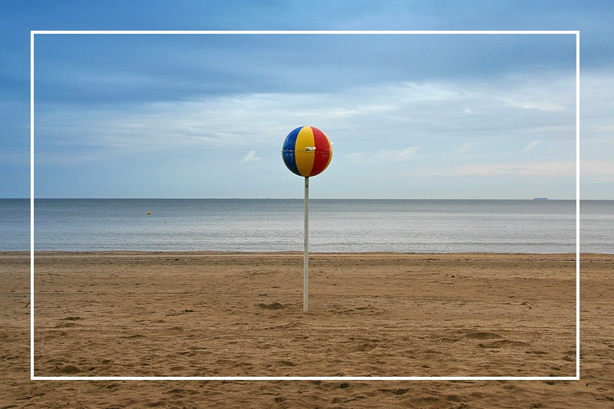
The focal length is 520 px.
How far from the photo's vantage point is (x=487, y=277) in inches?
476

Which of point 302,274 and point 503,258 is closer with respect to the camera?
point 302,274

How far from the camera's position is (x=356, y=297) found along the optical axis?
941cm

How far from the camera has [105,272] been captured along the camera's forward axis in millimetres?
13047

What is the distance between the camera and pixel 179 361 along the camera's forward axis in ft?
18.3

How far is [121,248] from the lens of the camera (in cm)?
2541

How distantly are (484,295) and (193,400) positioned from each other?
6.69 m

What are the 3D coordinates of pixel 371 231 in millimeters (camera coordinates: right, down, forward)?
(4912, 2034, 39250)

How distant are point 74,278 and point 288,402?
908 centimetres

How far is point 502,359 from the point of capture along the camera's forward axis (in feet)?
18.4

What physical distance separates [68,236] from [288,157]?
97.5 feet

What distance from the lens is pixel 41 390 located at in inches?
185

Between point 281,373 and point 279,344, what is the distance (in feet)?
3.44

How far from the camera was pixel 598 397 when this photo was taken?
451 cm

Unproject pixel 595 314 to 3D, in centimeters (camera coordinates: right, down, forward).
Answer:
(439, 168, 788)

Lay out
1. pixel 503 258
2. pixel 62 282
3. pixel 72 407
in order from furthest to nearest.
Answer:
pixel 503 258, pixel 62 282, pixel 72 407

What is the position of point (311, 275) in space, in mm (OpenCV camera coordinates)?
(100, 1693, 12289)

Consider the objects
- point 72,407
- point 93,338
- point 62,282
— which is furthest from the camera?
point 62,282

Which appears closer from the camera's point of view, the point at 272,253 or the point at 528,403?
the point at 528,403

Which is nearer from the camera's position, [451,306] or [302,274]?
[451,306]

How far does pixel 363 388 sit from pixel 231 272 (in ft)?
28.4

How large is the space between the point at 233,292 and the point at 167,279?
2.60 m

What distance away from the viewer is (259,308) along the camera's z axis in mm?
8297
